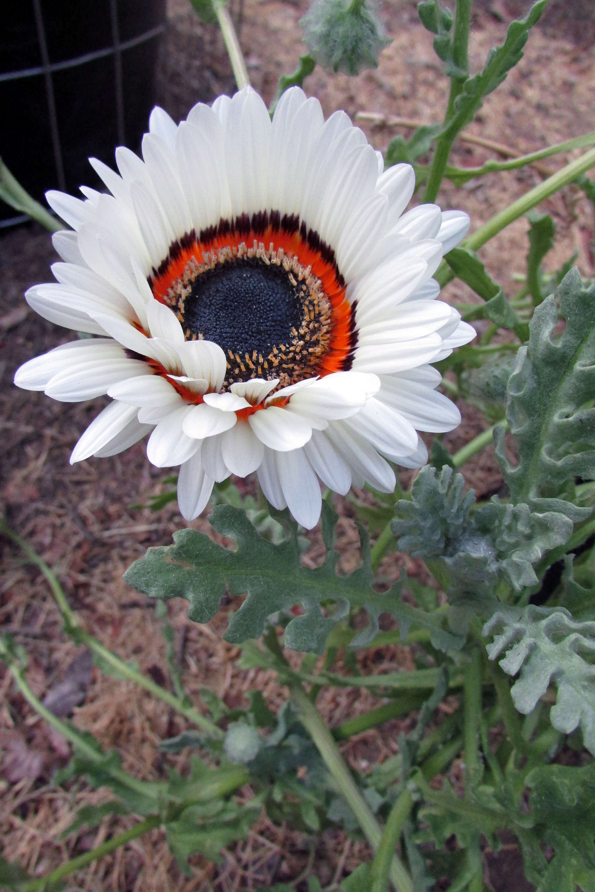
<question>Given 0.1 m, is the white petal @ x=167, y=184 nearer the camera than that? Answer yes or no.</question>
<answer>no</answer>
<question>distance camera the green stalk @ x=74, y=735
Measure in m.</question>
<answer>roughly 0.265 m</answer>
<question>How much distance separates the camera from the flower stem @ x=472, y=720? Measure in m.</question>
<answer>roughly 0.225 m</answer>
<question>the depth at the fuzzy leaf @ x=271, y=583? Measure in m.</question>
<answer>roughly 0.190 m</answer>
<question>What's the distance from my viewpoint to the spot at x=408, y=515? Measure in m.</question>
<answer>roughly 0.192 m</answer>
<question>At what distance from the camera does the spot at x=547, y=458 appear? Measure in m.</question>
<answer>roughly 0.191 m</answer>
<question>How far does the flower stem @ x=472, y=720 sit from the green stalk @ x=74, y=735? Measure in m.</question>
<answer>roughly 0.099 m</answer>
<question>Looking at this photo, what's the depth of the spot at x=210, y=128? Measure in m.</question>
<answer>roughly 0.193 m</answer>
